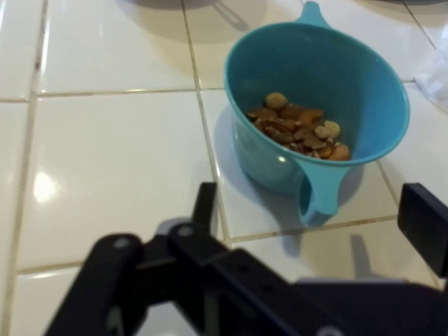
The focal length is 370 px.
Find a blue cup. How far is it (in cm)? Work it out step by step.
Location: (337, 86)
Opposite edges: (245, 174), (362, 42)
Span in pixels = √((362 - 245)² + (174 - 42)²) = 176 px
Physical span ≈ 10.0 cm
Depth = focal length × physical span / span in pixels = 370 × 10.0 / 176 = 21.0 cm
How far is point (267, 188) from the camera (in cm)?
21.9
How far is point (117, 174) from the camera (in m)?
0.209
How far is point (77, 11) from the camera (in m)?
0.280
